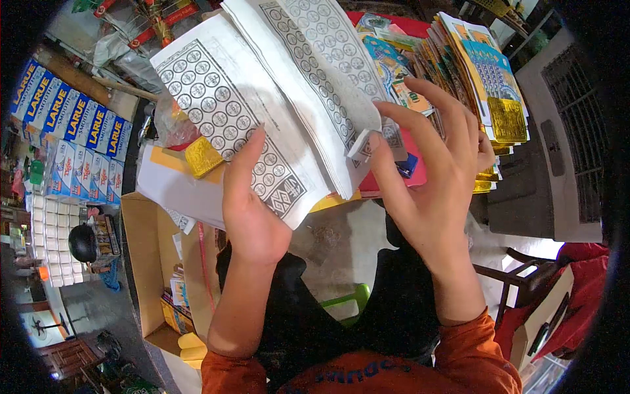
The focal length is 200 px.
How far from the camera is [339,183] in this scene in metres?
0.19

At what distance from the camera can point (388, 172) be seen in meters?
0.15

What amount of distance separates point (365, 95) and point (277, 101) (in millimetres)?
83

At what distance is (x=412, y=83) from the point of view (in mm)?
135

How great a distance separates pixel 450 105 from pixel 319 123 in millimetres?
109

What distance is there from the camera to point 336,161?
0.581 feet

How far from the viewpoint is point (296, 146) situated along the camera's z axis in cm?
17.0

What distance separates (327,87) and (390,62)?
0.21 m

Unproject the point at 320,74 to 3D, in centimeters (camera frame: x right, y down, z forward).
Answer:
(1.1, -11.2, 15.8)

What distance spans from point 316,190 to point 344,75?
11.8 cm

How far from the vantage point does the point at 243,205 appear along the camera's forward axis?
0.474 ft

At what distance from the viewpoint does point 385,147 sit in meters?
0.15

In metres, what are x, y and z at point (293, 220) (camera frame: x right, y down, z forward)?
(-0.014, 0.022, 0.203)

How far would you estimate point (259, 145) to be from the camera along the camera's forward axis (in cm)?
14.2

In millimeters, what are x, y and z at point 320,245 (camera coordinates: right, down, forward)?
(48, 179, 746)

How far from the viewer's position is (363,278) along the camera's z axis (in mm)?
726
